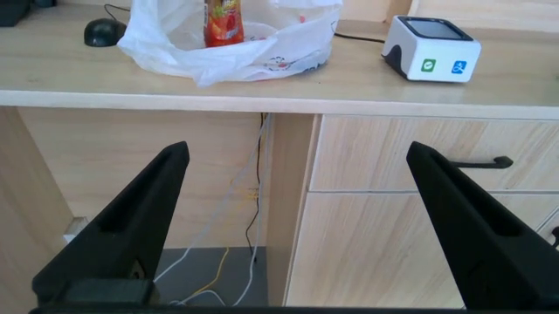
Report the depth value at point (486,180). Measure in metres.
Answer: 0.473
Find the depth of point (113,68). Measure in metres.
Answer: 0.392
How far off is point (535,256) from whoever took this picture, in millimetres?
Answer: 75
